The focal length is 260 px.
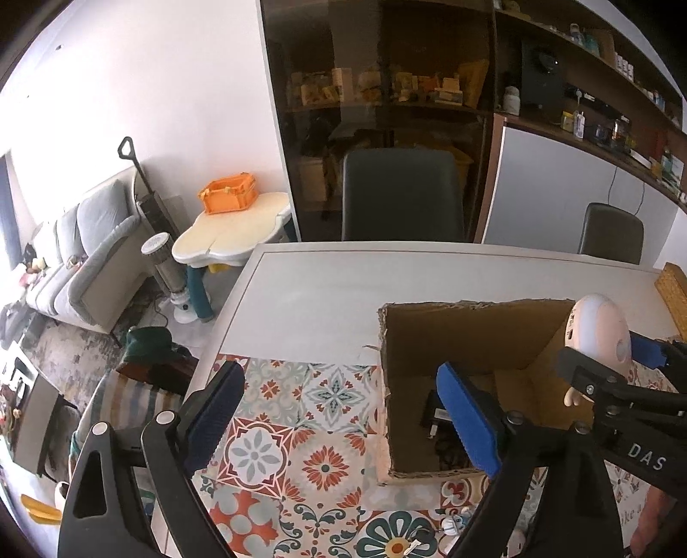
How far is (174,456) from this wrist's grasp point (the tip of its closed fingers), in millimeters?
92

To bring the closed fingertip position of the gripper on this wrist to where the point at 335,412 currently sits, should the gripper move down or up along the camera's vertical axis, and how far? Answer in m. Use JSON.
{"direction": "down", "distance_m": 0.120}

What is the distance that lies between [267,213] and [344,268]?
0.879m

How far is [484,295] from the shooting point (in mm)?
428

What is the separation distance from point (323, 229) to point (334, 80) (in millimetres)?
716

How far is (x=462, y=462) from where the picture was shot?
0.237m

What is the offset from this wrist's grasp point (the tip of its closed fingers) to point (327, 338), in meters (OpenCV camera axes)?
(-0.019, 0.037, 0.268)

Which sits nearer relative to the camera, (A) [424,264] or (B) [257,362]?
(B) [257,362]

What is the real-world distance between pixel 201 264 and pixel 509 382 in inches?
48.27

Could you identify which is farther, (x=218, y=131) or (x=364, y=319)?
(x=218, y=131)

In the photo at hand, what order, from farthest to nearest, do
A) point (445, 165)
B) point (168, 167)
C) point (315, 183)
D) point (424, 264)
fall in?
point (168, 167), point (315, 183), point (445, 165), point (424, 264)

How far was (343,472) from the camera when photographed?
25.7cm

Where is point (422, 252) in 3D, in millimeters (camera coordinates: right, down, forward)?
(170, -82, 527)

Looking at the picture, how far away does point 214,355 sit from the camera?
0.389 metres

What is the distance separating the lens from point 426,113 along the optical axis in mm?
854

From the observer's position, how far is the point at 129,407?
29.4 cm

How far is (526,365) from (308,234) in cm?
113.4

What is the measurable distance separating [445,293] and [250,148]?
1326mm

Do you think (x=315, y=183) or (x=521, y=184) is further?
(x=315, y=183)

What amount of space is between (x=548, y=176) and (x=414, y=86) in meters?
0.670

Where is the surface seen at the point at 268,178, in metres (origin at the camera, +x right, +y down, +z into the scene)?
(-0.415, -0.648, 1.375)

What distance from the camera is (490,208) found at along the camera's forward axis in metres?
0.891

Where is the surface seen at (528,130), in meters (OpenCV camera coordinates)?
(0.674, -0.577, 0.630)

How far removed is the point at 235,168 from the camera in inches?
52.67

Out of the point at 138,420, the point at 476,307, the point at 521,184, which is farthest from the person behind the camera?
the point at 521,184

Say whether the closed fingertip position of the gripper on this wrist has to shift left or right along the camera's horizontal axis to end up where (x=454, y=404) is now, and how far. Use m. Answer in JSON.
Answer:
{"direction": "right", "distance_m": 0.046}

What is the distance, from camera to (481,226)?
0.997 meters
